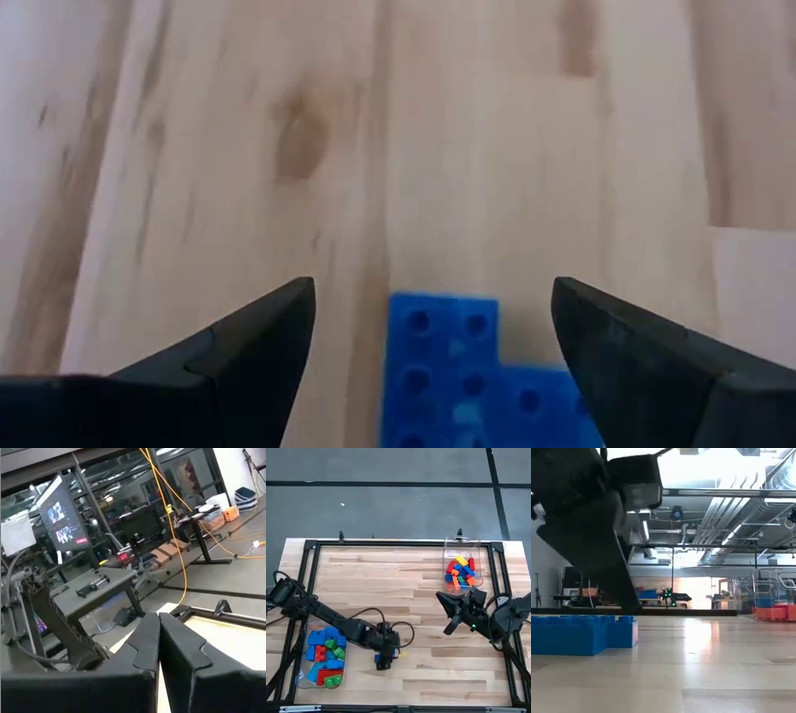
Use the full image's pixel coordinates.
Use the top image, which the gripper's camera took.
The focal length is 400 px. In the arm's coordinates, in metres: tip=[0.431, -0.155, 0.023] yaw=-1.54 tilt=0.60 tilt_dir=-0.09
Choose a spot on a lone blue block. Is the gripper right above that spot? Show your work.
Lone blue block: at (467, 375)
Going straight down, the gripper lands at: (430, 301)
Error right in the picture ~ 0.009 m
Error up in the picture ~ -0.021 m
Picture right, in the arm's axes = (cos(yaw), sin(yaw)) = (cos(-1.54), sin(-1.54)) = (0.031, -1.000)
Picture up, in the arm's axes = (-sin(yaw), cos(yaw)) = (1.000, 0.031)
Move = error right * picture right + error up * picture up = 0.009 * (0.031, -1.000) + (-0.021) * (1.000, 0.031) = (-0.021, -0.010) m
Target = tip + move = (0.431, -0.155) + (-0.021, -0.010) = (0.410, -0.165) m
Length of the move = sqrt((-0.021)**2 + (-0.010)**2) = 0.023 m
Lined up (within 0.02 m)? 0.023 >= 0.02, so no
